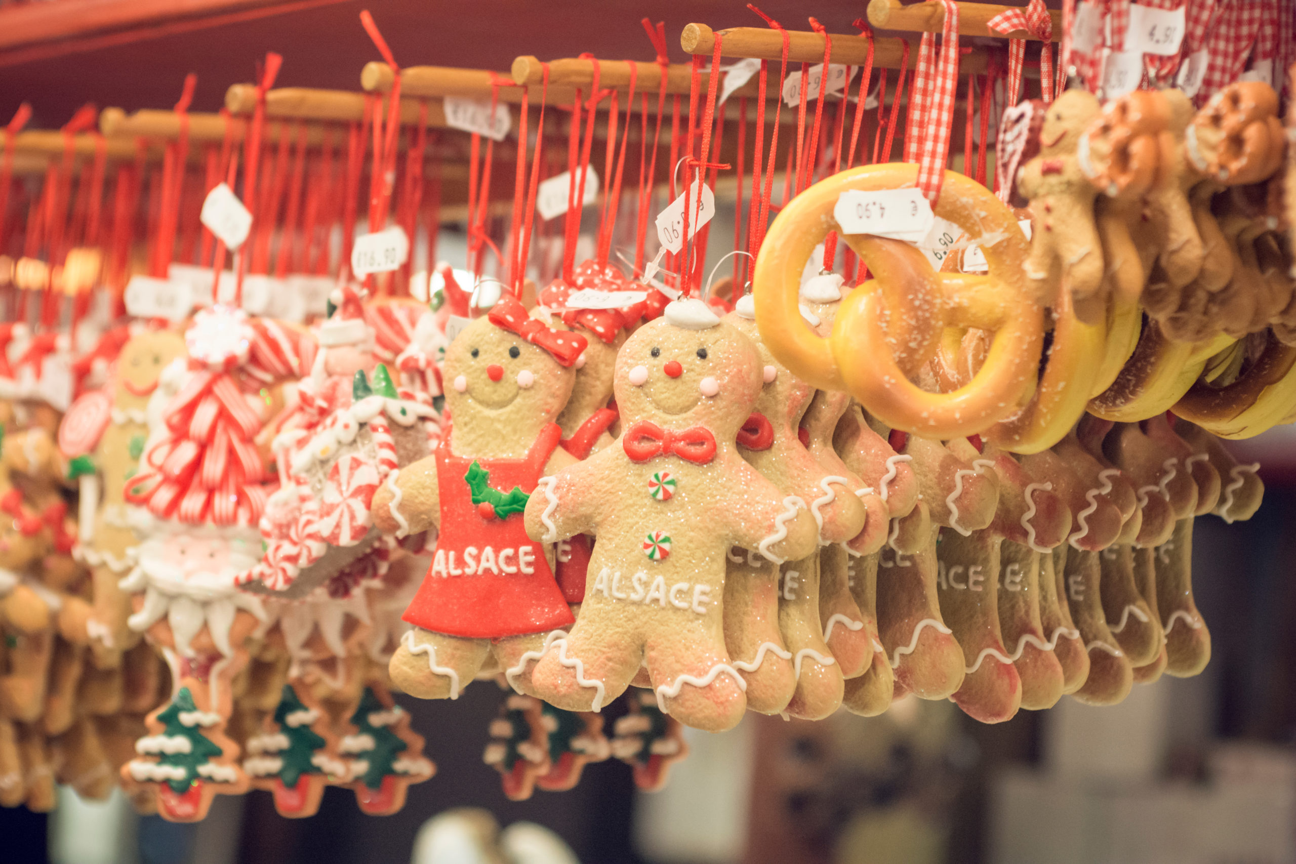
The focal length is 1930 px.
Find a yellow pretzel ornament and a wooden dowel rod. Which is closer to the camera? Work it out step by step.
Yellow pretzel ornament: pixel (906, 306), depth: about 45.2 cm
Wooden dowel rod: pixel (814, 48), depth: about 52.7 cm
Comparison: 45.2 < 52.7
Closer: yellow pretzel ornament
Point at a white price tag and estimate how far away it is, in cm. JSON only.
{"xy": [884, 212], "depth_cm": 45.1}
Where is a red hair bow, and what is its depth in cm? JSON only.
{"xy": [537, 330], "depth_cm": 51.9}
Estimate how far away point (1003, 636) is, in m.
0.538
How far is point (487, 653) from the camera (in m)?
0.523
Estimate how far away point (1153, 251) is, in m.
0.425
